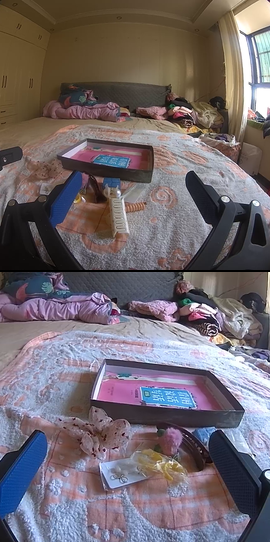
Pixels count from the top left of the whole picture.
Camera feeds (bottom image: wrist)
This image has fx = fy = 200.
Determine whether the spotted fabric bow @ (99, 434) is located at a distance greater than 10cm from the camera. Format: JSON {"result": true}
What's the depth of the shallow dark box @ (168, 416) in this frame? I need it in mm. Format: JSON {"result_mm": 343}
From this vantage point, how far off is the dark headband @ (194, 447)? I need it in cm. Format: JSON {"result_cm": 29.3}
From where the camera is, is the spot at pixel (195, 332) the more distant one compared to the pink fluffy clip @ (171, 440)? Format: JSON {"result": true}
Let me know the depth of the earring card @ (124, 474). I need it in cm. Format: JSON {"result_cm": 24.3}
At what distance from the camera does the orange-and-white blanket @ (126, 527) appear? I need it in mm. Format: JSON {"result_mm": 195}
